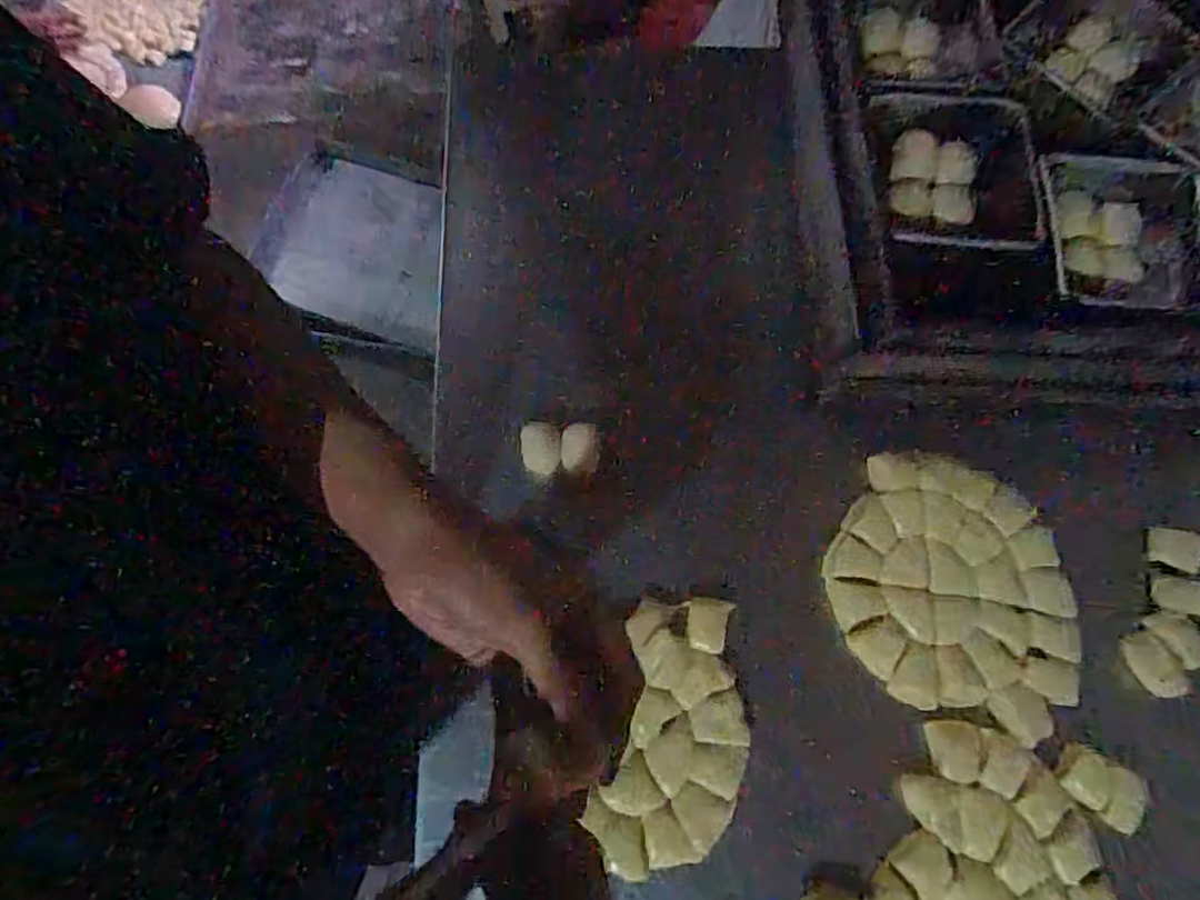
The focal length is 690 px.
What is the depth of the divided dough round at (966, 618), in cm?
50.8
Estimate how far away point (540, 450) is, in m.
0.545
